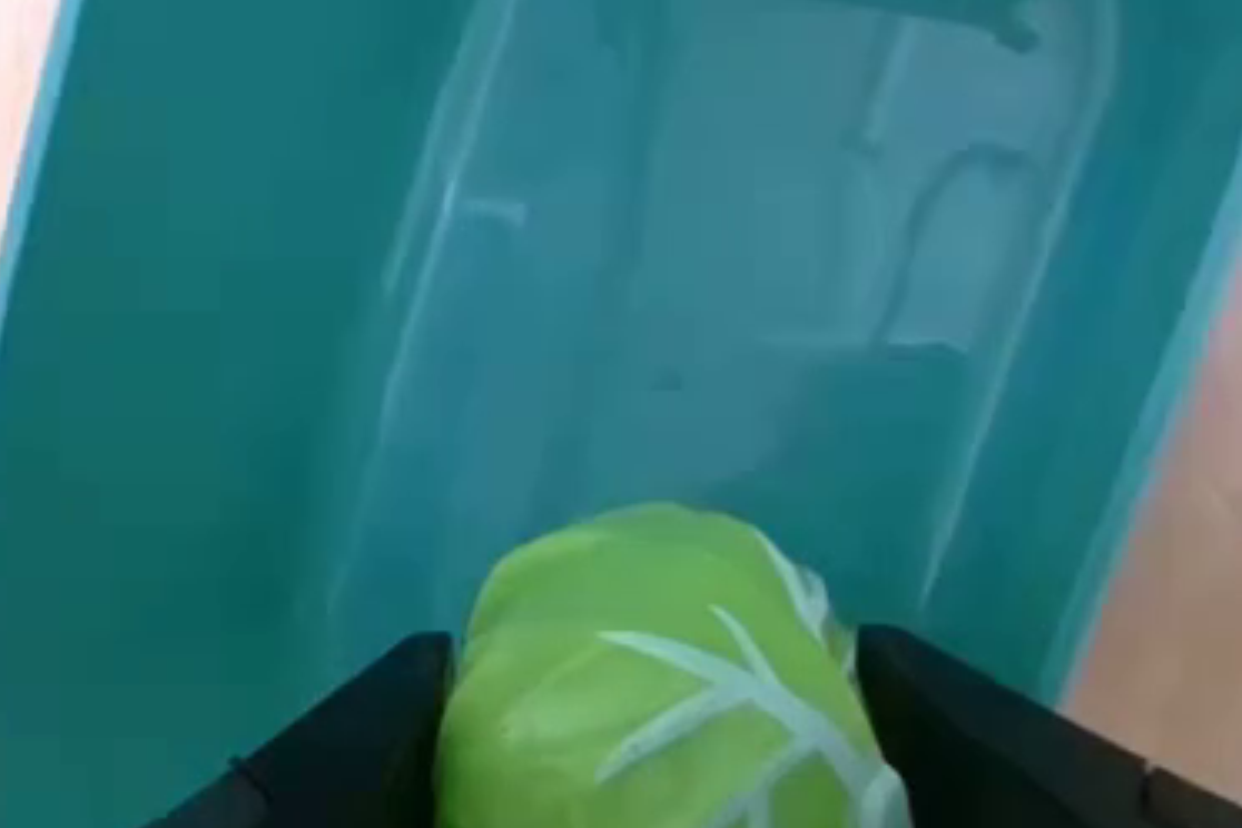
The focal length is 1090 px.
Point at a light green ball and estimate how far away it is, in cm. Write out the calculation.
Pixel: (676, 779)
Endpoints: (439, 794), (906, 794)
Size in the image = 906 - 439 = 467 px
True size: about 3.5 cm
Distance = focal length * true size / size in the image = 1090 * 3.5 / 467 = 8.2 cm
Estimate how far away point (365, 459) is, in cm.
15.2
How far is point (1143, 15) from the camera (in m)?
0.121
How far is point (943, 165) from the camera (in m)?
0.130
